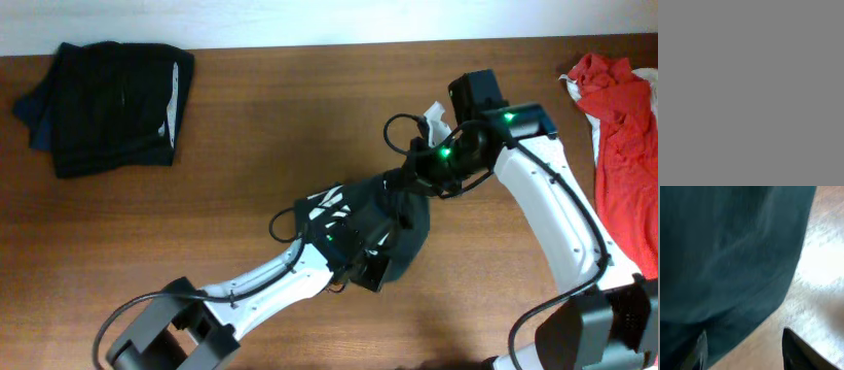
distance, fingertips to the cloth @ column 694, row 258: 6.2 centimeters
